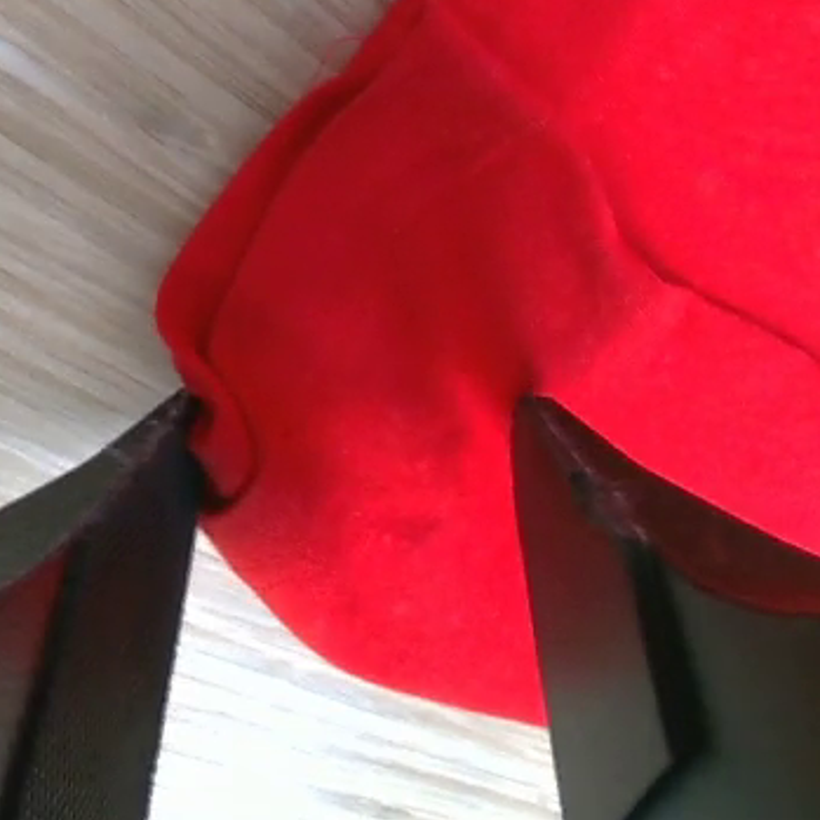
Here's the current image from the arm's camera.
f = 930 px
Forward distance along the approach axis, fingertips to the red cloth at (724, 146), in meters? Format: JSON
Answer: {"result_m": 0.041}
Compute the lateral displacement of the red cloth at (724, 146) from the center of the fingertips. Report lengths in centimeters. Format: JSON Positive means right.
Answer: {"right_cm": 6.3}
